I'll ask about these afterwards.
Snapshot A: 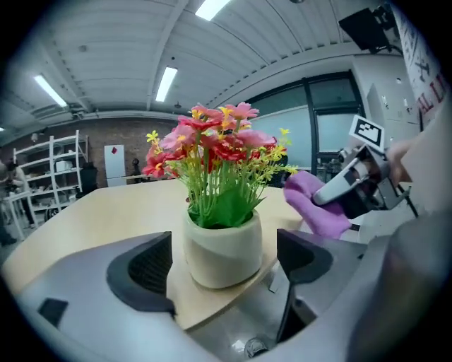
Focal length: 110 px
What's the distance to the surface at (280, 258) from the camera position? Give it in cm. approx. 10.7 cm
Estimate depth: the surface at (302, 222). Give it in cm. approx. 23.8 cm
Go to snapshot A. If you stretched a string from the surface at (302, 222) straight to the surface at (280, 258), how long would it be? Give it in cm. approx. 18.9 cm
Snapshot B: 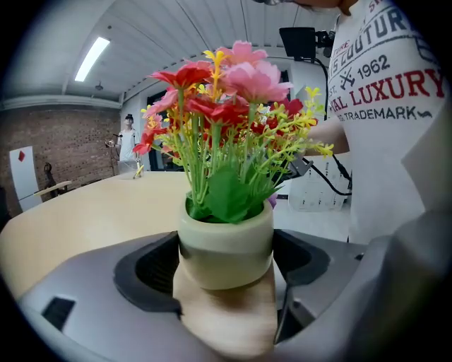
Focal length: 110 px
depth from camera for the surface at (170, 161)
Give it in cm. approx. 284.2 cm
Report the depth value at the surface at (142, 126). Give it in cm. approx. 241.3 cm
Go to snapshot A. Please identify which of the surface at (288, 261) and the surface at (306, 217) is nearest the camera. the surface at (288, 261)
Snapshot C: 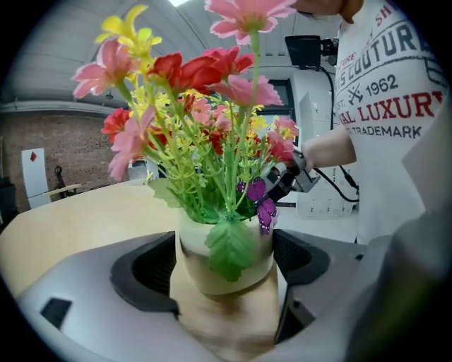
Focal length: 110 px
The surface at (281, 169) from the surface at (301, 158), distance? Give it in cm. approx. 4.9 cm
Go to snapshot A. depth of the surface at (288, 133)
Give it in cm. approx. 199.4 cm
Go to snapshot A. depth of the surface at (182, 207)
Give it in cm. approx. 36.7 cm
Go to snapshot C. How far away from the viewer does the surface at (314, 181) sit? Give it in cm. approx. 19.3 cm
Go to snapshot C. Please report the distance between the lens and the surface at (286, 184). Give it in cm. approx. 21.5 cm
